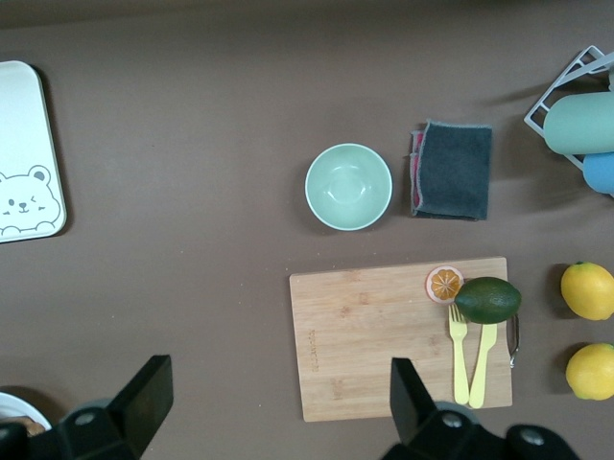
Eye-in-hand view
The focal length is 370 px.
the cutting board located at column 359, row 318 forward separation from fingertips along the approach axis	0.395 metres
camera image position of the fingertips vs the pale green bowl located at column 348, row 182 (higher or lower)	lower
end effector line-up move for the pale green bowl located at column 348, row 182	right 0.073 metres and up 0.087 metres
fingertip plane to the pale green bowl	0.401 metres
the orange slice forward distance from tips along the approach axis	0.388 metres
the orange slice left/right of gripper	right
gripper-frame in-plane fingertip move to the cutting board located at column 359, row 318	right 0.091 metres and down 0.121 metres
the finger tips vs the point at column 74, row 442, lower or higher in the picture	higher
